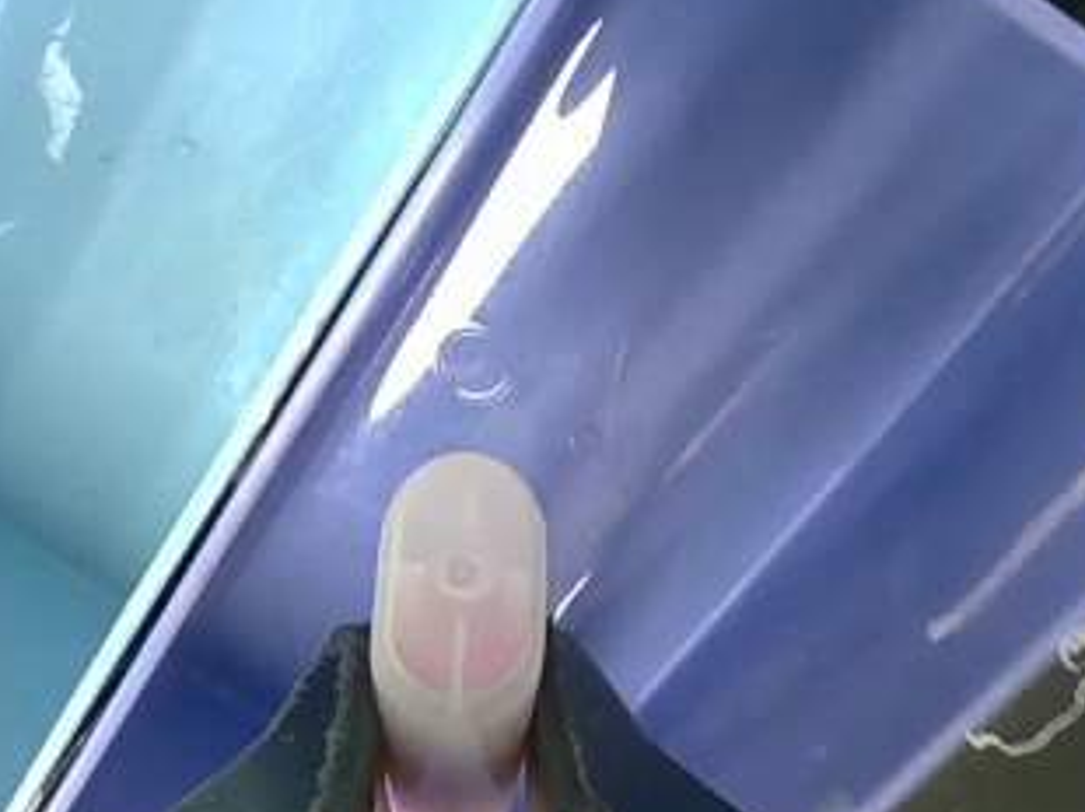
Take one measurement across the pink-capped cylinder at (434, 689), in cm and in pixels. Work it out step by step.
Physical span ≈ 1.4 cm
Edge pixels: (376, 689), (533, 689)
Apparent span = 533 − 376 = 157 px
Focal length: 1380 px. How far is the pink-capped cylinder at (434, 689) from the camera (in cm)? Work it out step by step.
Depth = focal length × physical span ÷ apparent span = 1380 × 1.4 ÷ 157 = 12.3 cm
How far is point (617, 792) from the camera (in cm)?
9.6
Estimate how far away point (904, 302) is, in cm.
18.3
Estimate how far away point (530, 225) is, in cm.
19.0
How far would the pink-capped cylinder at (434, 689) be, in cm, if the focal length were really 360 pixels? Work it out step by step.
Depth = focal length × physical span ÷ apparent span = 360 × 1.4 ÷ 157 = 3.2 cm
